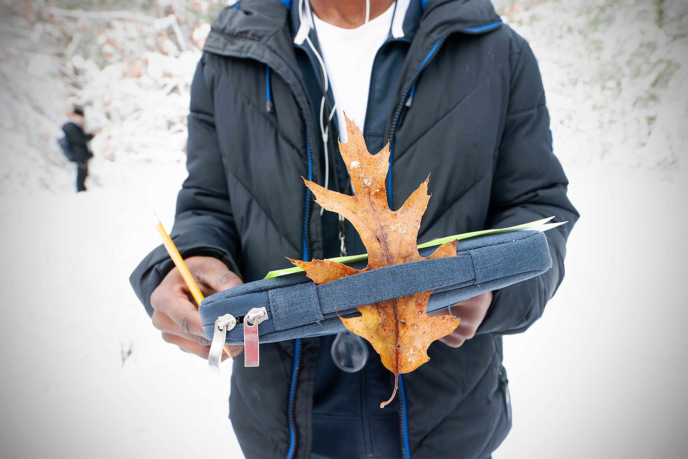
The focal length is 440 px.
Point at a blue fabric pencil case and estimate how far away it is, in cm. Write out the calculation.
Position in the image: (377, 285)
Opposite edges: (201, 321), (548, 252)
Span in pixels = √((548 − 201)² + (321 − 252)²) = 354 px
True span ≈ 23.6 cm
Distance from the camera = focal length × true span / span in pixels = 440 × 23.6 / 354 = 29.3 cm
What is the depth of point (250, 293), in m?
0.299
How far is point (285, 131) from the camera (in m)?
0.491
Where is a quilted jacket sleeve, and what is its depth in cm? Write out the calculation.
Position in the image: (527, 195)
Opposite edges: (525, 330), (529, 47)
Span in pixels = √((529 − 525)² + (330 − 47)²) = 283 px
True span ≈ 31.6 cm
Distance from the camera = focal length × true span / span in pixels = 440 × 31.6 / 283 = 49.1 cm
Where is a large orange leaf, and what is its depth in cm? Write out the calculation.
Position in the image: (384, 250)
Opposite edges: (349, 120), (393, 398)
Span in pixels = √((393 − 349)² + (398 − 120)²) = 281 px
True span ≈ 18.5 cm
Distance from the camera = focal length × true span / span in pixels = 440 × 18.5 / 281 = 29.0 cm
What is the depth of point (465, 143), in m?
0.478
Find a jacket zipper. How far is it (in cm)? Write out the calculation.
Position in the image: (388, 188)
Opposite edges: (402, 456), (450, 29)
Span in pixels = √((450 − 402)² + (456 − 29)²) = 430 px
True span ≈ 46.0 cm
Distance from the camera = focal length × true span / span in pixels = 440 × 46.0 / 430 = 47.1 cm
